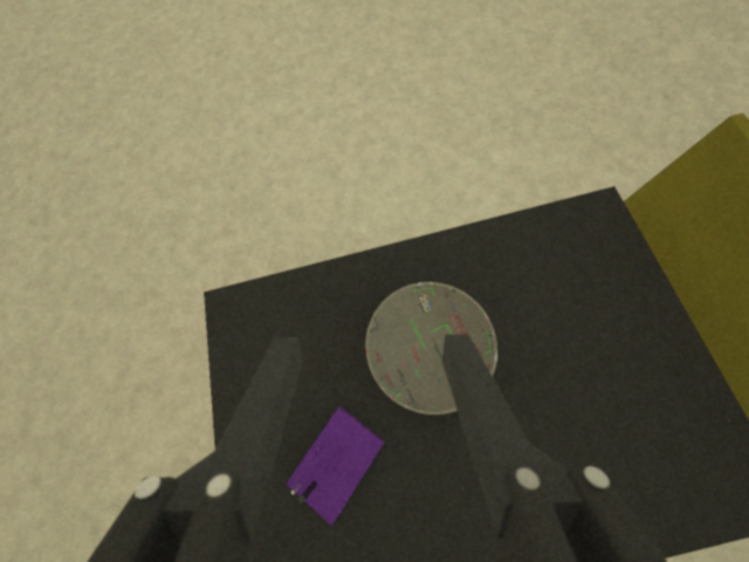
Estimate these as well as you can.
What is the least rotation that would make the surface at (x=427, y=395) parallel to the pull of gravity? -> 53°
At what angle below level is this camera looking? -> 72°
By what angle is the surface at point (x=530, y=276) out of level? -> 0°
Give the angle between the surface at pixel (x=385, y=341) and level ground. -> 34°
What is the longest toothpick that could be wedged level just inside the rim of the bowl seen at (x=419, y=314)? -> 7.1in
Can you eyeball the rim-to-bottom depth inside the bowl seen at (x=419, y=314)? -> 2.0in
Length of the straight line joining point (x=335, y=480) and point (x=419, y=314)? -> 10.8in
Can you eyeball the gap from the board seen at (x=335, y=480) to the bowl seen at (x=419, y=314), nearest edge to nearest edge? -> 2.6in
